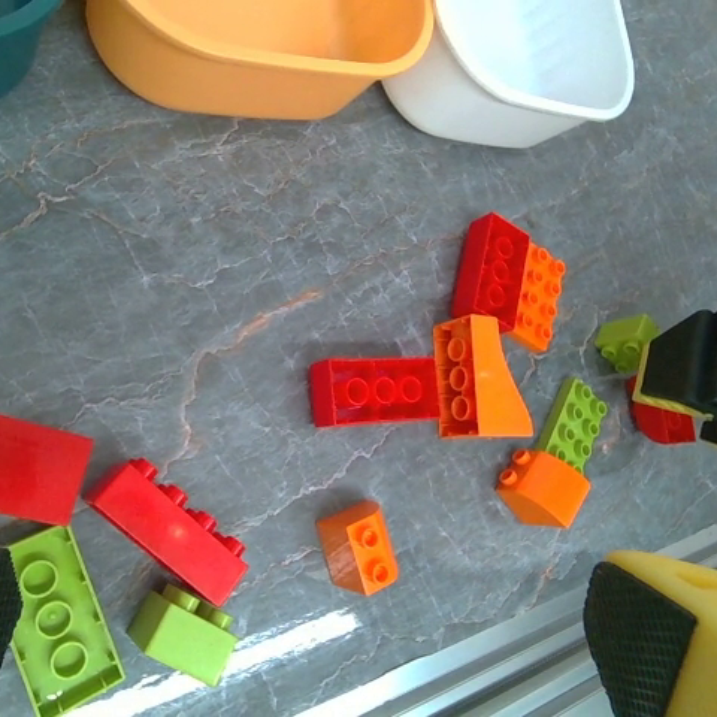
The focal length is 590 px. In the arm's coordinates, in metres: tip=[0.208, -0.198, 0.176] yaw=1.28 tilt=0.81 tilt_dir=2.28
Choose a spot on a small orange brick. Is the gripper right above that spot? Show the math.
Small orange brick: at (356, 547)
Going straight down, the gripper lands at: (120, 525)
Offset right in the image ≈ 0.103 m
Offset up in the image ≈ -0.013 m
Image right, in the arm's axes = (cos(yaw), sin(yaw)) = (cos(1.28), sin(1.28)) = (0.287, 0.958)
Image up, in the arm's axes = (-sin(yaw), cos(yaw)) = (-0.958, 0.287)
Move = offset right × image right + offset up × image up = 0.103 × (0.287, 0.958) + (-0.013) × (-0.958, 0.287) = (0.042, 0.095) m
New position = tip + move = (0.208, -0.198) + (0.042, 0.095) = (0.250, -0.103) m
Distance to move = √(0.042² + 0.095²) = 0.104 m
Lined up (within 0.02 m)? 0.104 ≥ 0.02, so no
